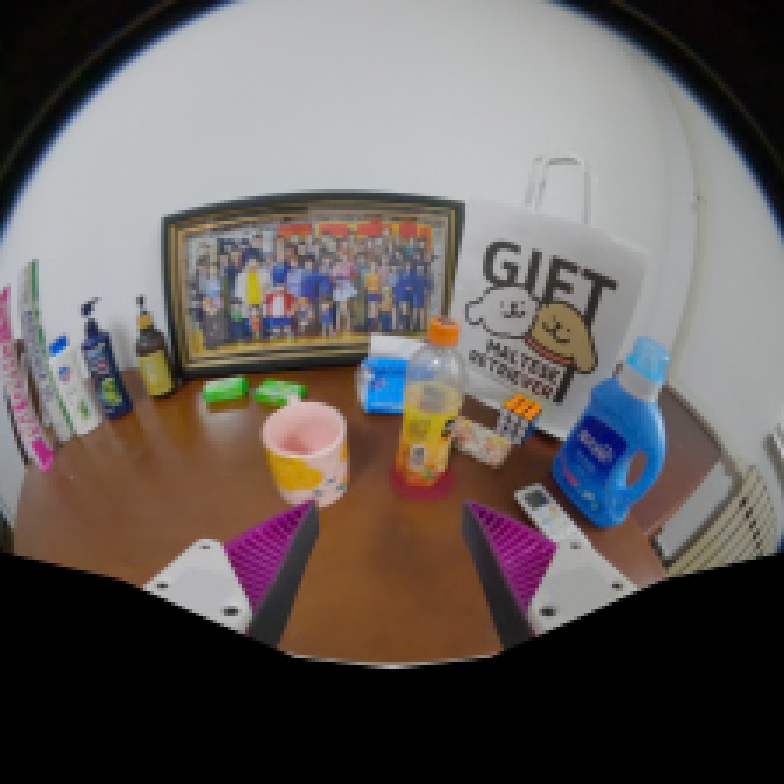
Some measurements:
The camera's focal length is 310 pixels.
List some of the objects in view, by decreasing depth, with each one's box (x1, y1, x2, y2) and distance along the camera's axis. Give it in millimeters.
framed group photo: [164, 192, 466, 378]; 538 mm
green small packet: [256, 378, 304, 406]; 498 mm
green small packet: [203, 378, 248, 402]; 493 mm
blue tissue pack: [357, 357, 410, 413]; 490 mm
rubik's cube: [497, 396, 542, 444]; 442 mm
brown pump bottle: [136, 298, 175, 399]; 426 mm
white gift bag: [452, 154, 648, 438]; 412 mm
pink mug: [259, 396, 350, 508]; 382 mm
white remote control: [514, 483, 592, 546]; 338 mm
blue detergent bottle: [553, 336, 668, 528]; 285 mm
orange drink bottle: [392, 318, 469, 500]; 277 mm

